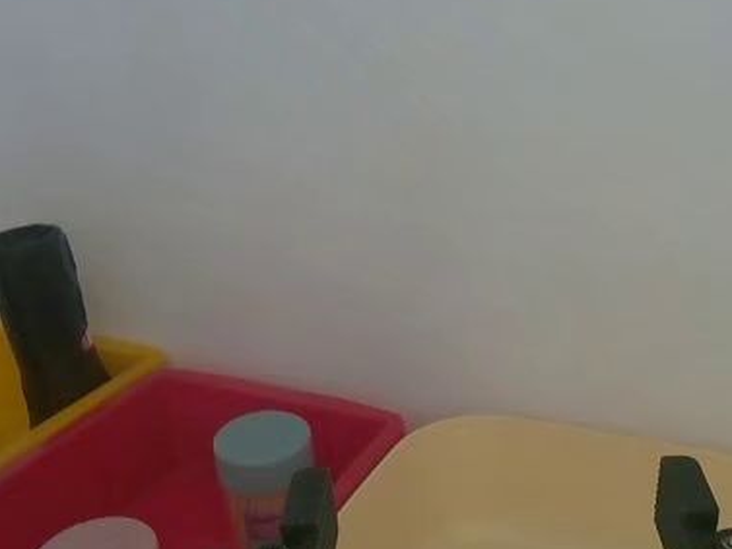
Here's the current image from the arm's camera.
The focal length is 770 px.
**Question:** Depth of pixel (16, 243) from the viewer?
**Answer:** It's roughly 18.2 inches from the lens.

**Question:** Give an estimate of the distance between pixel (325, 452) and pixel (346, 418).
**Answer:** Just about 1.1 inches.

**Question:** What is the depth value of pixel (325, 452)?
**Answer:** The depth is 17.9 inches.

